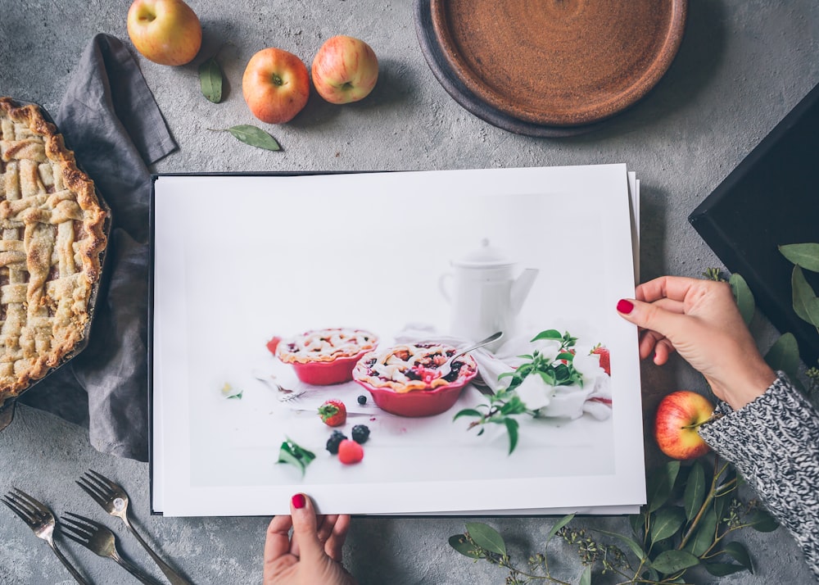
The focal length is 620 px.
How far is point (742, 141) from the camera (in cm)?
63.8
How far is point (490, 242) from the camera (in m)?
0.625
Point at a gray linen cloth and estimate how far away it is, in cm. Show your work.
Pixel: (123, 297)
Edges: (106, 451), (116, 41)
Span in the image = √((116 − 106)² + (451 − 41)²) = 410 px
Physical span ≈ 41.4 cm
Depth = focal length × physical span / span in the image = 620 × 41.4 / 410 = 62.6 cm
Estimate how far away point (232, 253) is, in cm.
62.8
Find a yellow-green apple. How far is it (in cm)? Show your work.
Pixel: (275, 85)
Edges: (272, 47), (278, 123)
Span in the image = √((278 − 272)² + (123 − 47)²) = 76 px
Physical span ≈ 7.5 cm
Depth = focal length × physical span / span in the image = 620 × 7.5 / 76 = 61.2 cm
